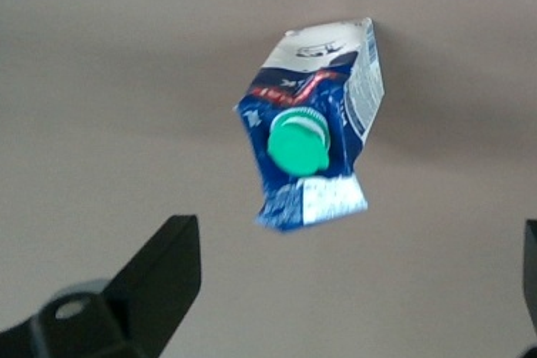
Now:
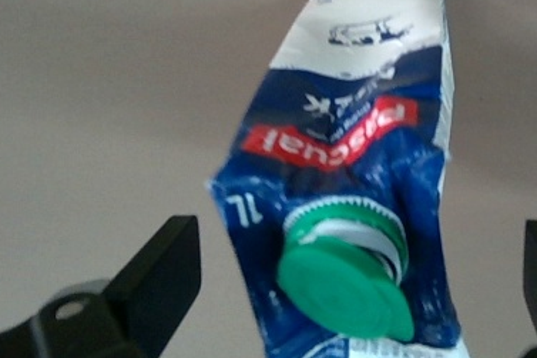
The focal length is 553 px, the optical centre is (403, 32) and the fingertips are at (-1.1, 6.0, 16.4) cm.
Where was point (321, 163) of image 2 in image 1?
[289, 102]
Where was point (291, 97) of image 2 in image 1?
[274, 80]
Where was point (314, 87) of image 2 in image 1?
[287, 76]
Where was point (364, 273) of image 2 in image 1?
[307, 137]
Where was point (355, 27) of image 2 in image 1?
[312, 48]
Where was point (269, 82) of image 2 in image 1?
[262, 73]
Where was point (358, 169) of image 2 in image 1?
[305, 101]
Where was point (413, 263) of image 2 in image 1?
[333, 146]
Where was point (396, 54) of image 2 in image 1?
[333, 58]
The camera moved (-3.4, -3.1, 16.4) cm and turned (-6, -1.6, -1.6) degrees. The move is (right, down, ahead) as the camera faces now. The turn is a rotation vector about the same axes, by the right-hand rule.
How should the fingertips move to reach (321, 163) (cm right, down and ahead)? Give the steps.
Same point in image 1: (289, 102)
Lens distortion: small
Without the rotation = (289, 102) rotated by (6, 1.6, 1.6) degrees = (305, 41)
Parallax in y = 41 − 163 = -122 px
Pixels from centre = 41 − 32 = 9 px
Depth = (focal length × move down − pixels from centre × move ahead) / parallax = (553 × (-3.1) − 9 × 16.4) / (-122) = (-1714.3 − 147.6) / (-122) = -1861.9 / (-122) = 15.3 cm
Right of the camera = (x − centre x) × depth / focal length = (321 − 403) × 15.3 / 553 = -2.3 cm
Down from the camera = (y − centre y) × depth / focal length = (163 − 32) × 15.3 / 553 = 3.6 cm
Offset = (right, down, depth) − fingertips = (-2.3, 3.6, 15.3) − (-1.1, 6.0, 16.4) = (-1.2, -2.4, -1.1) cm
Between the fingers? no
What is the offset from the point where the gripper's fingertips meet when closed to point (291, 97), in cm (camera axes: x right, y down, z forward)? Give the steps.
Same point in image 1: (274, 80)
Lens distortion: small
Without the rotation = (274, 80) rotated by (6, 1.6, 1.6) degrees = (290, 18)
Parallax in y = 18 − 97 = -79 px
Pixels from centre = 18 − 32 = -14 px
Depth = (focal length × move down − pixels from centre × move ahead) / parallax = (553 × (-3.1) − (-14) × 16.4) / (-79) = (-1714.3 − (-229.6)) / (-79) = -1484.7 / (-79) = 18.8 cm
Right of the camera = (x − centre x) × depth / focal length = (291 − 403) × 18.8 / 553 = -3.8 cm
Down from the camera = (y − centre y) × depth / focal length = (97 − 32) × 18.8 / 553 = 2.2 cm
Offset = (right, down, depth) − fingertips = (-3.8, 2.2, 18.8) − (-1.1, 6.0, 16.4) = (-2.7, -3.8, 2.4) cm
Between the fingers? no
